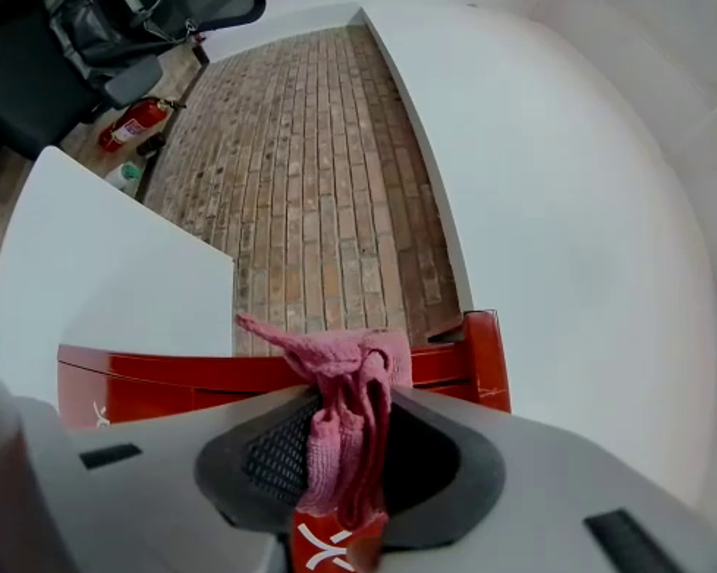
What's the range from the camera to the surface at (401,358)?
Approx. 11.0 centimetres.
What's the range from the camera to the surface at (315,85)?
Approx. 90.5 centimetres.
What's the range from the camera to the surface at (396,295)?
Approx. 64.8 centimetres.
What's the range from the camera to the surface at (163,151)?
Approx. 92.8 centimetres.
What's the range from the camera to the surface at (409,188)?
Approx. 72.1 centimetres.
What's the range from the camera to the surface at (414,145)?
Approx. 76.2 centimetres.
